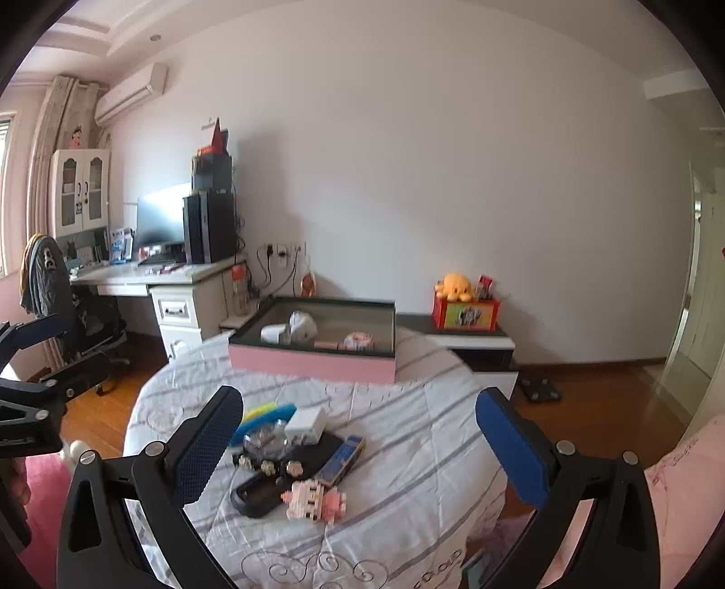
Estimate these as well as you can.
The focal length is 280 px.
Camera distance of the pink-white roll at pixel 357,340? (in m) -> Approx. 0.51 m.
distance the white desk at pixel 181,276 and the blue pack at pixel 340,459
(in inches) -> Approx. 45 in.
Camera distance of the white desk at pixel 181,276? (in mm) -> Approx. 1062 mm.
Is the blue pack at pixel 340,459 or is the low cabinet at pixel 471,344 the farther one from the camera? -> The low cabinet.
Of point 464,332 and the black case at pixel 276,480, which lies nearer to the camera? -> The black case at pixel 276,480.
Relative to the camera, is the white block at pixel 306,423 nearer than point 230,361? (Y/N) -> Y.
